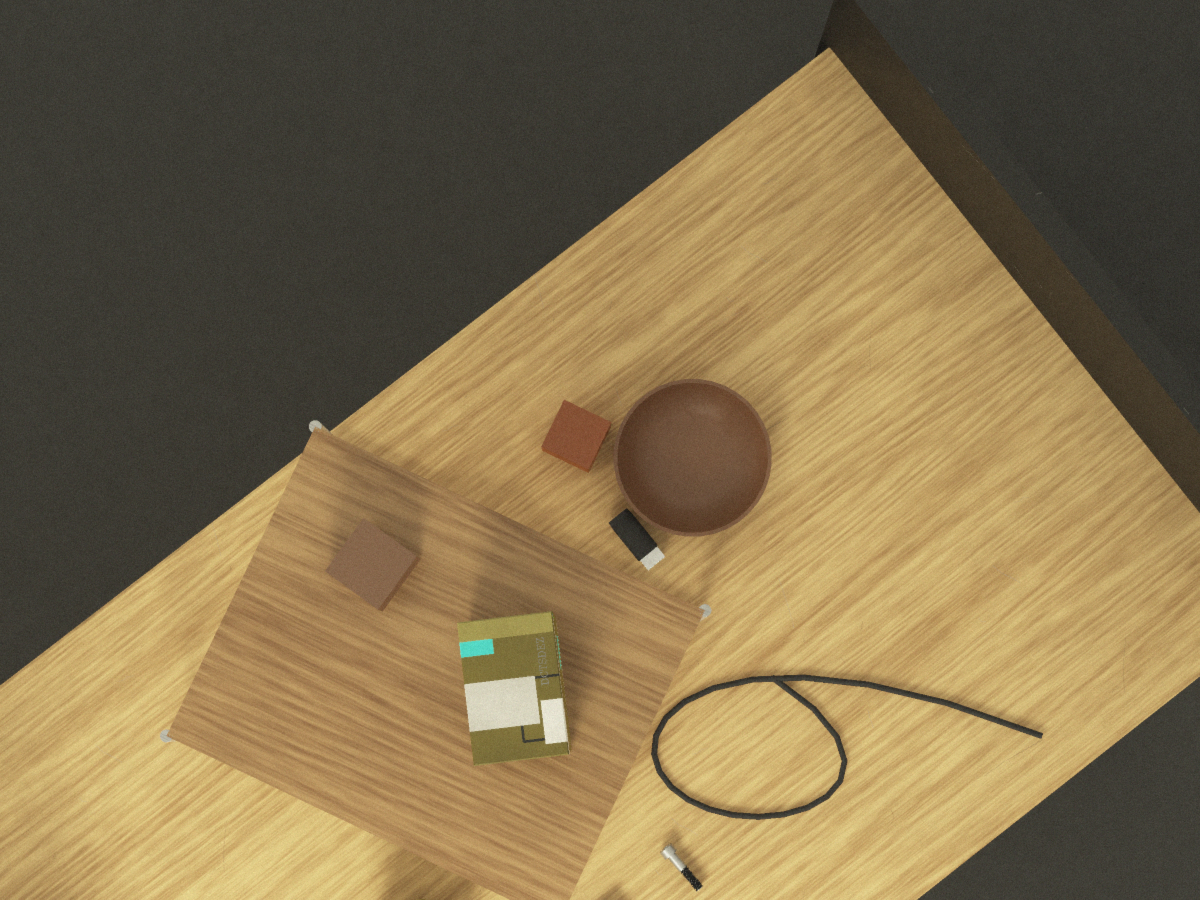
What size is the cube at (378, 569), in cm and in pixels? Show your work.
Actual size ~ 4.9 cm
Endpoints: (344, 544), (400, 585)
Size in pixels = sqrt((400 - 344)**2 + (585 - 544)**2) = 69 px
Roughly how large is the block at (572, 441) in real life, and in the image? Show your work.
Actual size ~ 4.2 cm
Endpoints: (564, 460), (588, 411)
Size in pixels = sqrt((588 - 564)**2 + (460 - 411)**2) = 55 px
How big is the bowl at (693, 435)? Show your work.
Actual size ~ 12.2 cm
Endpoints: (693, 379), (693, 536)
Size in pixels = 536 - 379 = 157 px
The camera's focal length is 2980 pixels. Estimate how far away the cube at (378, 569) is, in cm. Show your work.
Depth = focal length * actual size / size in pixels = 2980 * 4.9 / 69 = 211.6 cm
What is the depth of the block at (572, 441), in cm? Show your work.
Depth = focal length * actual size / size in pixels = 2980 * 4.2 / 55 = 227.6 cm
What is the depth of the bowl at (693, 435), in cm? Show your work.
Depth = focal length * actual size / size in pixels = 2980 * 12.2 / 157 = 231.6 cm
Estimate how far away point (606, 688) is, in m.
2.123
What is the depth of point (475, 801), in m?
2.117
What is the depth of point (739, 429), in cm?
232.2
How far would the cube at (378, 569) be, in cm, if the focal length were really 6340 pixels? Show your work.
Depth = focal length * actual size / size in pixels = 6340 * 4.9 / 69 = 450.2 cm
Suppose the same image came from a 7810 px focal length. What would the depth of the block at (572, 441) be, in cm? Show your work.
Depth = focal length * actual size / size in pixels = 7810 * 4.2 / 55 = 596.4 cm
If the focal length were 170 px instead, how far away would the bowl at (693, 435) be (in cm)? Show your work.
Depth = focal length * actual size / size in pixels = 170 * 12.2 / 157 = 13.2 cm
